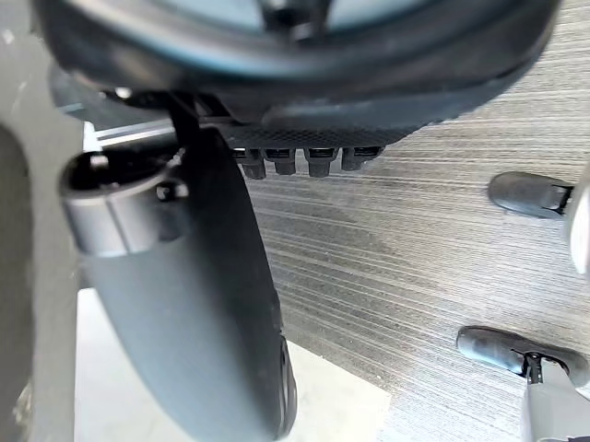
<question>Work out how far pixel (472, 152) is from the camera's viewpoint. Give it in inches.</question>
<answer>21.6</answer>
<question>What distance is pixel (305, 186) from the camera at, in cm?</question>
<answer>77.8</answer>
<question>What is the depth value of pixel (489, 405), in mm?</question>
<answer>547</answer>
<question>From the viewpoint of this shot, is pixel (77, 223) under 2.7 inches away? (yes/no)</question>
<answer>Yes.</answer>
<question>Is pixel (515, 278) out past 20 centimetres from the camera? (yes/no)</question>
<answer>Yes.</answer>
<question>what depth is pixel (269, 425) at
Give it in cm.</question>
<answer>7.4</answer>
